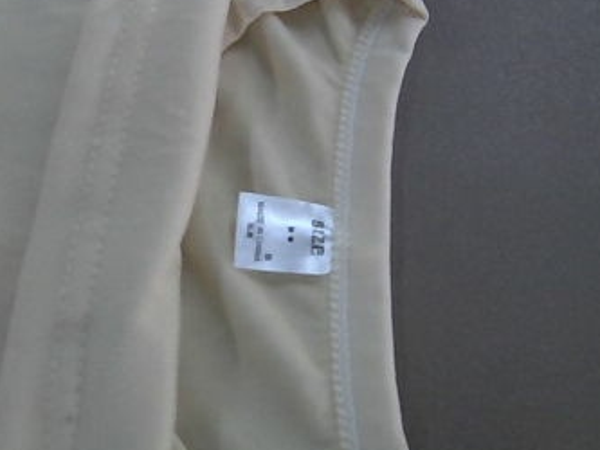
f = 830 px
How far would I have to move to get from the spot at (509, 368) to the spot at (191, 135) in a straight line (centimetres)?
10.2 centimetres
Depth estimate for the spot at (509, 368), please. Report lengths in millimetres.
215 millimetres
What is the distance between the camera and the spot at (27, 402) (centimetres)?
19.6 centimetres
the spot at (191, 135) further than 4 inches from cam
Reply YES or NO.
YES
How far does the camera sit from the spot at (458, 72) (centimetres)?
24.2 centimetres
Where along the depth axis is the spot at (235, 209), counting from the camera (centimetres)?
22.0 centimetres
